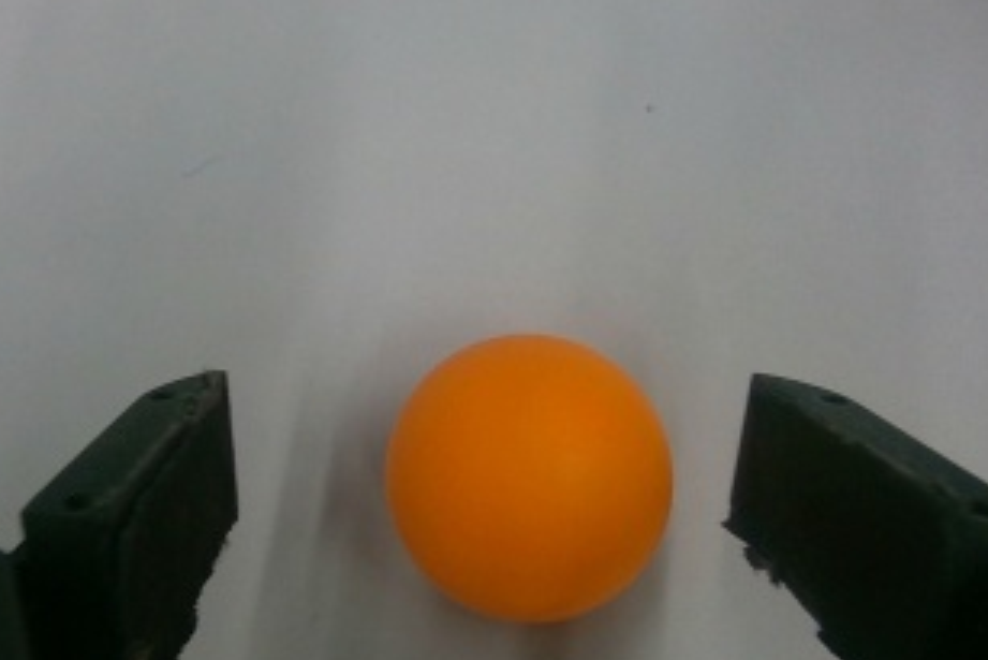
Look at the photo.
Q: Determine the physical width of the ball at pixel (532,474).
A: 0.038 metres
